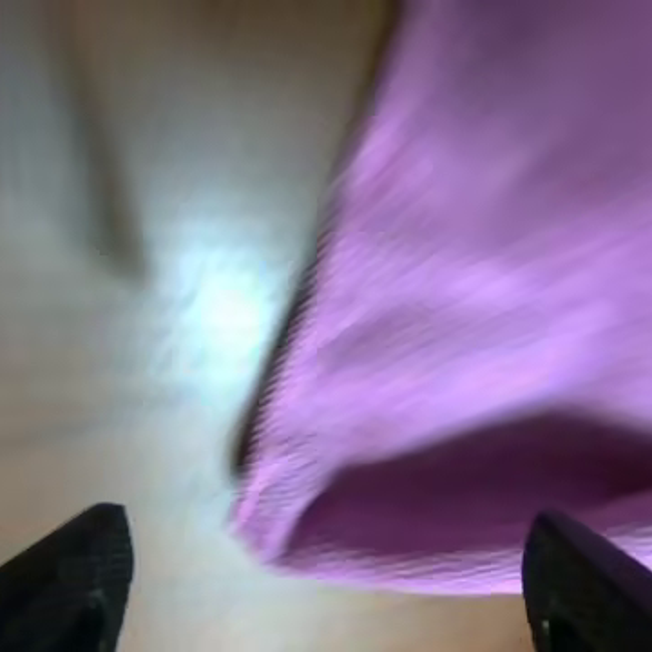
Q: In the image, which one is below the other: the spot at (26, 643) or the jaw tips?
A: The spot at (26, 643)
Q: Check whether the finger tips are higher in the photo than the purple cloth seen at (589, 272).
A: Nope
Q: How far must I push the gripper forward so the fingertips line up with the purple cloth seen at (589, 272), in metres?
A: About 0.054 m
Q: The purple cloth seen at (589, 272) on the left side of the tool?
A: Nope
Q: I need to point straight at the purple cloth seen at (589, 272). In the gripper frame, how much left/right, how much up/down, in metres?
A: 0.061 m right and 0.025 m up
